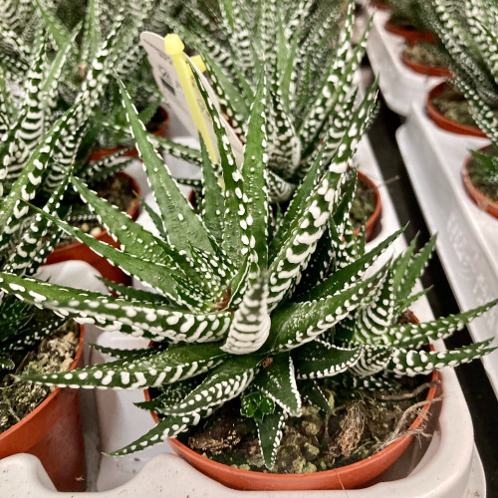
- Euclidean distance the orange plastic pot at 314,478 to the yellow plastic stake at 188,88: 13.8 cm
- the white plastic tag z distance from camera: 30.1 cm
